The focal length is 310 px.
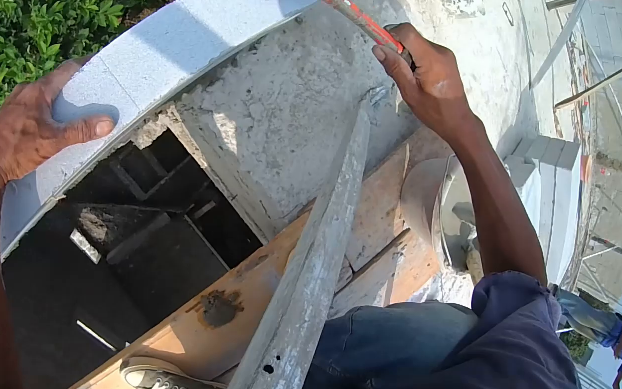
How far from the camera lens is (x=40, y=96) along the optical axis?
168 millimetres

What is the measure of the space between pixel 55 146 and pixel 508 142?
134.6 centimetres

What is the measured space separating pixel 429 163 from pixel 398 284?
290 mm

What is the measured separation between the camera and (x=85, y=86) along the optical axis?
8.02 inches

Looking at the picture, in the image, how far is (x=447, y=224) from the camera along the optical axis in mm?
572

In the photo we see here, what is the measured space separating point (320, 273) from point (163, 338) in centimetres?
43.9

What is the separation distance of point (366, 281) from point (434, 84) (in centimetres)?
48.4

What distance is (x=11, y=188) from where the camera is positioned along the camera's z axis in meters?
0.182

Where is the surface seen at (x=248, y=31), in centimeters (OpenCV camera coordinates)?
(-5.5, -16.2, 26.8)

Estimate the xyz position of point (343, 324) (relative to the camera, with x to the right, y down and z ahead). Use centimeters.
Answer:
(4.4, 15.6, 35.1)

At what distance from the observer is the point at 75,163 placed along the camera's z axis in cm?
21.4

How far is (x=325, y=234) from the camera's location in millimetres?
251

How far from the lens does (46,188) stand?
202 mm

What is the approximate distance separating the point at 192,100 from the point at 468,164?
458 mm

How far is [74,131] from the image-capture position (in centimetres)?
19.2

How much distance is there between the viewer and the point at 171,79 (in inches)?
9.59

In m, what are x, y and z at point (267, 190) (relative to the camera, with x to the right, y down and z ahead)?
(-0.078, -0.007, 0.553)

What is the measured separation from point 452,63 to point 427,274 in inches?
23.86
